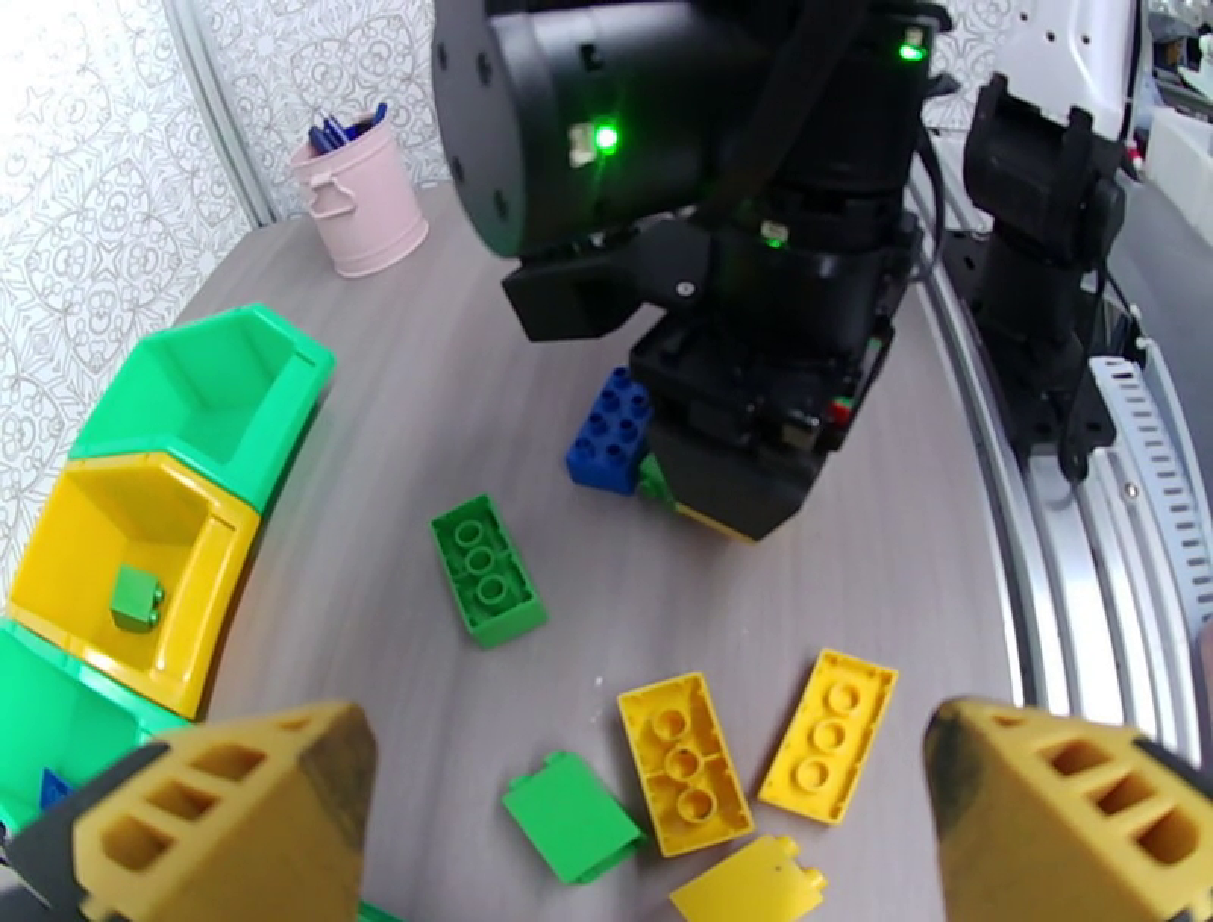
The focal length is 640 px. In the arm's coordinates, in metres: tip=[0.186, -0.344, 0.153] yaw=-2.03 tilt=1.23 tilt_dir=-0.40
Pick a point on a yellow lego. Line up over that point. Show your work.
Yellow lego: pixel (684, 763)
Where the gripper would land: (703, 834)
Gap right in the picture ~ -0.006 m
Gap up in the picture ~ 0.028 m
Picture right, in the arm's axes = (cos(yaw), sin(yaw)) = (cos(-2.03), sin(-2.03)) = (-0.443, -0.896)
Picture up, in the arm's axes = (-sin(yaw), cos(yaw)) = (0.896, -0.443)
Move = gap right * picture right + gap up * picture up = -0.006 * (-0.443, -0.896) + 0.028 * (0.896, -0.443) = (0.028, -0.007) m
New position = tip + move = (0.186, -0.344) + (0.028, -0.007) = (0.214, -0.351) m
Distance to move = sqrt(0.028**2 + (-0.007)**2) = 0.029 m
Lined up before moving (within 0.02 m)? 0.029 >= 0.02, so no
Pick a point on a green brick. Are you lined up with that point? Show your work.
Green brick: pixel (499, 602)
Where the gripper would land: (703, 834)
Gap right in the picture ~ -0.079 m
Gap up in the picture ~ 0.096 m
Picture right, in the arm's axes = (cos(yaw), sin(yaw)) = (cos(-2.03), sin(-2.03)) = (-0.443, -0.896)
Picture up, in the arm's axes = (-sin(yaw), cos(yaw)) = (0.896, -0.443)
Move = gap right * picture right + gap up * picture up = -0.079 * (-0.443, -0.896) + 0.096 * (0.896, -0.443) = (0.121, 0.028) m
New position = tip + move = (0.186, -0.344) + (0.121, 0.028) = (0.307, -0.316) m
Distance to move = sqrt(0.121**2 + 0.028**2) = 0.124 m
Lined up (within 0.02 m)? 0.124 >= 0.02, so no
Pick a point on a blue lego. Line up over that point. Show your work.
Blue lego: pixel (608, 449)
Where the gripper would land: (703, 834)
Gap right in the picture ~ -0.035 m
Gap up in the picture ~ 0.171 m
Picture right, in the arm's axes = (cos(yaw), sin(yaw)) = (cos(-2.03), sin(-2.03)) = (-0.443, -0.896)
Picture up, in the arm's axes = (-sin(yaw), cos(yaw)) = (0.896, -0.443)
Move = gap right * picture right + gap up * picture up = -0.035 * (-0.443, -0.896) + 0.171 * (0.896, -0.443) = (0.169, -0.044) m
New position = tip + move = (0.186, -0.344) + (0.169, -0.044) = (0.355, -0.388) m
Distance to move = sqrt(0.169**2 + (-0.044)**2) = 0.175 m
Lined up before moving (within 0.02 m)? 0.175 >= 0.02, so no
